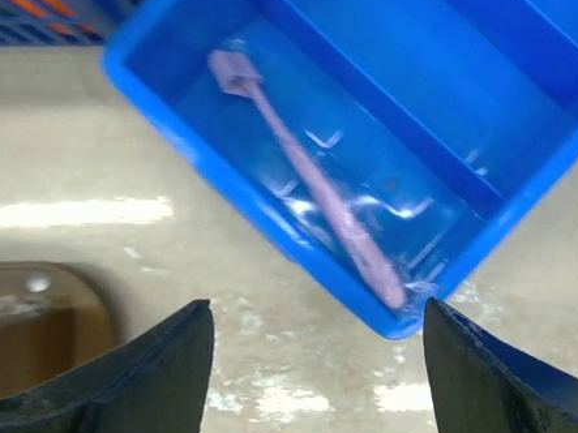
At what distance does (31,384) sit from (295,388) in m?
0.147

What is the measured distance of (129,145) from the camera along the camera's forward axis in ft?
1.102

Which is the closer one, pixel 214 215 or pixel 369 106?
pixel 369 106

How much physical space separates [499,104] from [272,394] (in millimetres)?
228

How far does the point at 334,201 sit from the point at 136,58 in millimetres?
119

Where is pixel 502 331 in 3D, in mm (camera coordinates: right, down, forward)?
(133, 72, 307)

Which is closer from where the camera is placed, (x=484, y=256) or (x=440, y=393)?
(x=440, y=393)

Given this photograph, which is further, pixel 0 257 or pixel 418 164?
pixel 0 257

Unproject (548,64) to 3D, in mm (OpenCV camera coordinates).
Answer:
(145, -85, 282)

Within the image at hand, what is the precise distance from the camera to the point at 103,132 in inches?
13.30

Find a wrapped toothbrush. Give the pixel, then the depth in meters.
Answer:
[312,180], 0.271 meters

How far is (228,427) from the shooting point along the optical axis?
0.319 meters

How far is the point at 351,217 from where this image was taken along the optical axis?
25.3cm

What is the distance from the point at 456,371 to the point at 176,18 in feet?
0.726

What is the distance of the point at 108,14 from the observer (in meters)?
0.283

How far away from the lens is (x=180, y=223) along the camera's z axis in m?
0.330

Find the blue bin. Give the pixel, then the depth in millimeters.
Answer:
(416,73), 315 millimeters

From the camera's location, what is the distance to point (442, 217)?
308 mm

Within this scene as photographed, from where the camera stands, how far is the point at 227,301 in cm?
32.4
